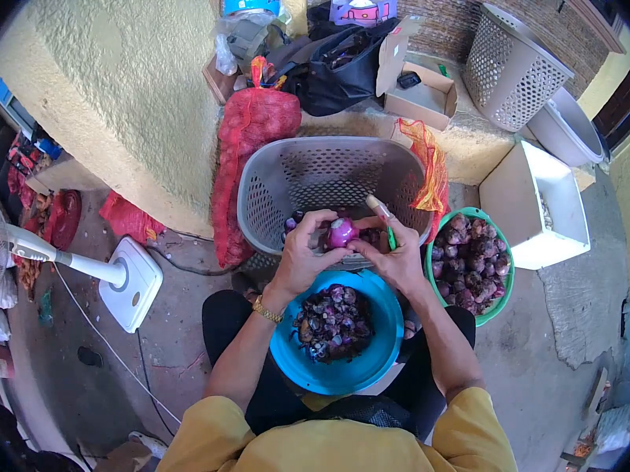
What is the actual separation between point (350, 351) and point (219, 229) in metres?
0.604

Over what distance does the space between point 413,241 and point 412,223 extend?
1.086 ft

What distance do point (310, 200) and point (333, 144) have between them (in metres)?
0.300

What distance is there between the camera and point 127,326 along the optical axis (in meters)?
0.788

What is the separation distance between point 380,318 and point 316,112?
2.250 feet

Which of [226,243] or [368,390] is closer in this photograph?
[368,390]

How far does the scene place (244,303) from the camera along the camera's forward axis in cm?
45.7

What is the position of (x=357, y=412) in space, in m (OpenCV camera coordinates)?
(0.074, 0.312, 0.343)

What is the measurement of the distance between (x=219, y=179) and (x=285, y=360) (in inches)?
22.63

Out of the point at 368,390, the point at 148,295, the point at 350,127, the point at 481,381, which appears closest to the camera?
the point at 481,381

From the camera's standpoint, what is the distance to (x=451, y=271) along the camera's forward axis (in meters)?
0.612

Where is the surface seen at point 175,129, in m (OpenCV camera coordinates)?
(-0.358, -0.273, 0.504)

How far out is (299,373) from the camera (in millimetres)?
648

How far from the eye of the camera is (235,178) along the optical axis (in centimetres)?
65.4

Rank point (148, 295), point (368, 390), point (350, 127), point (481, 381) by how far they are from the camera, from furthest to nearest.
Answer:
point (148, 295) > point (350, 127) > point (368, 390) > point (481, 381)

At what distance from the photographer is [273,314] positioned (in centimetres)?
34.3

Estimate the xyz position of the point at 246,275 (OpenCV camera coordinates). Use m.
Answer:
(-0.262, 0.152, 0.895)

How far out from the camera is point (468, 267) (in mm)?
570

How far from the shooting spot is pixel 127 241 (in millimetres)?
933

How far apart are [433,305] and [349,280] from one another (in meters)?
0.460

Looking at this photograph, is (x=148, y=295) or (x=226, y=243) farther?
(x=148, y=295)

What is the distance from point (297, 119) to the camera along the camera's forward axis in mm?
647

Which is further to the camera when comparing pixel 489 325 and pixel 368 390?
pixel 489 325
